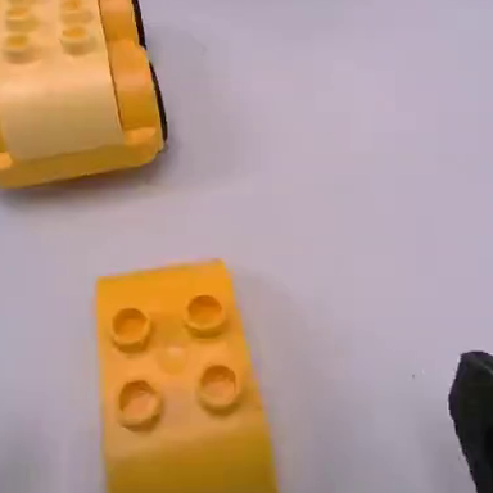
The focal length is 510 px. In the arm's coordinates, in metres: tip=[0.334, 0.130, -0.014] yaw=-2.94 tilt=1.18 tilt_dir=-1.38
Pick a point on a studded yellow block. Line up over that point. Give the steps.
Studded yellow block: at (186, 437)
Spot straight below the gripper: (215, 391)
Gap right in the image ≈ -0.006 m
Gap up in the image ≈ -0.007 m
Image right, in the arm's axes = (cos(yaw), sin(yaw)) = (cos(-2.94), sin(-2.94)) = (-0.980, -0.200)
Image up, in the arm's axes = (-sin(yaw), cos(yaw)) = (0.200, -0.980)
Move = gap right × image right + gap up × image up = -0.006 × (-0.980, -0.200) + (-0.007) × (0.200, -0.980) = (0.004, 0.008) m
New position = tip + move = (0.334, 0.130) + (0.004, 0.008) = (0.338, 0.138) m
Length of the move = √(0.004² + 0.008²) = 0.009 m
Lined up before moving (within 0.02 m)? 0.009 < 0.02, so yes
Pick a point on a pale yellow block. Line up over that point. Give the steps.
Pale yellow block: at (54, 98)
Spot straight below the gripper: (215, 391)
Gap right in the image ≈ -0.045 m
Gap up in the image ≈ 0.076 m
Image right, in the arm's axes = (cos(yaw), sin(yaw)) = (cos(-2.94), sin(-2.94)) = (-0.980, -0.200)
Image up, in the arm's axes = (-sin(yaw), cos(yaw)) = (0.200, -0.980)
Move = gap right × image right + gap up × image up = -0.045 × (-0.980, -0.200) + 0.076 × (0.200, -0.980) = (0.059, -0.065) m
New position = tip + move = (0.334, 0.130) + (0.059, -0.065) = (0.393, 0.065) m
Length of the move = √(0.059² + (-0.065)²) = 0.088 m
Lined up before moving (within 0.02 m)? 0.088 ≥ 0.02, so no
